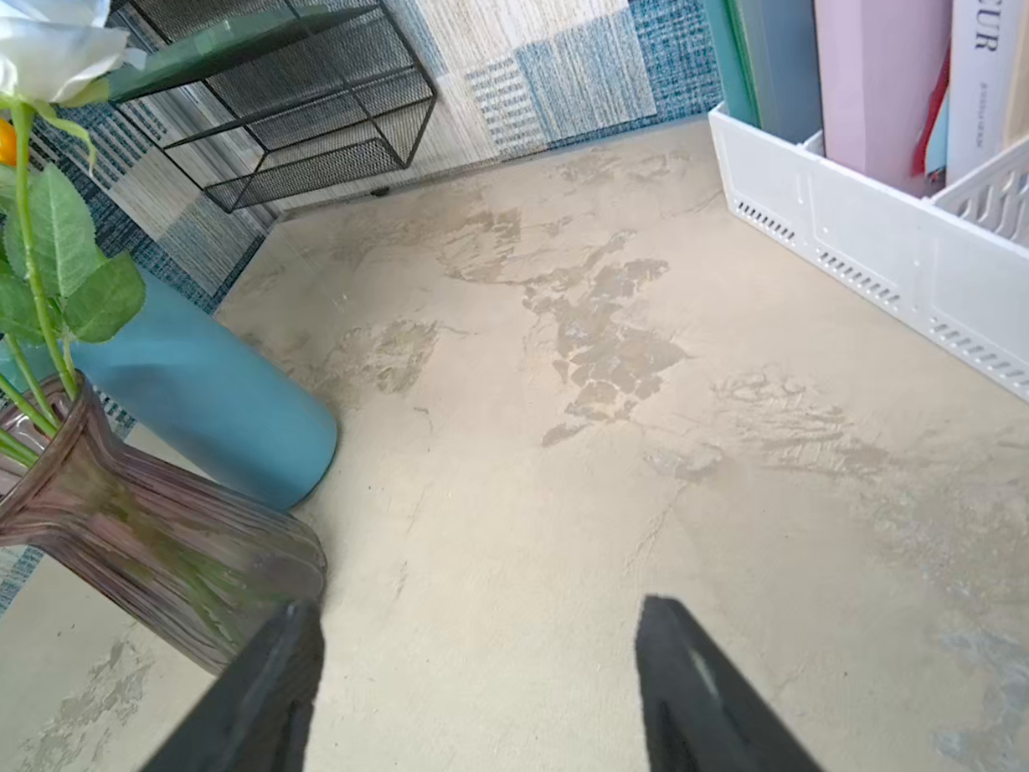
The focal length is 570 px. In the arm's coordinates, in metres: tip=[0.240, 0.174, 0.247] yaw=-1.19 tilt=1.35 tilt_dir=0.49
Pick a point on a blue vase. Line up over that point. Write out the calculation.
Blue vase: pixel (203, 407)
Where the gripper would land: below the image
Error right in the image ≈ -0.279 m
Error up in the image ≈ 0.231 m
Image right, in the arm's axes = (cos(yaw), sin(yaw)) = (cos(-1.19), sin(-1.19)) = (0.372, -0.928)
Image up, in the arm's axes = (-sin(yaw), cos(yaw)) = (0.928, 0.372)
Move = error right × image right + error up × image up = -0.279 × (0.372, -0.928) + 0.231 × (0.928, 0.372) = (0.111, 0.345) m
Goal = tip + move = (0.240, 0.174) + (0.111, 0.345) = (0.351, 0.519) m
Distance to move = √(0.111² + 0.345²) = 0.362 m
Already lined up (within 0.02 m)? 0.362 ≥ 0.02, so no
